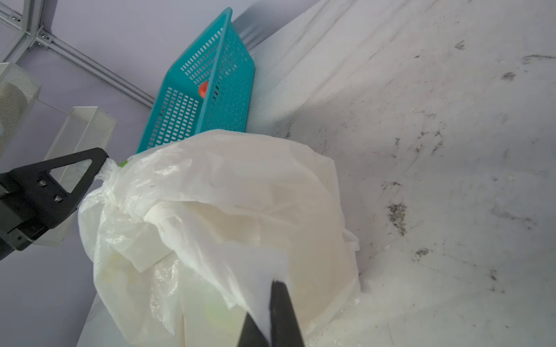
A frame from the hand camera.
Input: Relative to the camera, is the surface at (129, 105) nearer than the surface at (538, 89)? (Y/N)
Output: N
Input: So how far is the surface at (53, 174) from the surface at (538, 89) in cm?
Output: Estimated: 47.9 cm.
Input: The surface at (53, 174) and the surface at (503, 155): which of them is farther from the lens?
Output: Looks like the surface at (53, 174).
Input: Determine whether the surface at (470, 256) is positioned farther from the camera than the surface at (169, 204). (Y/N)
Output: Y
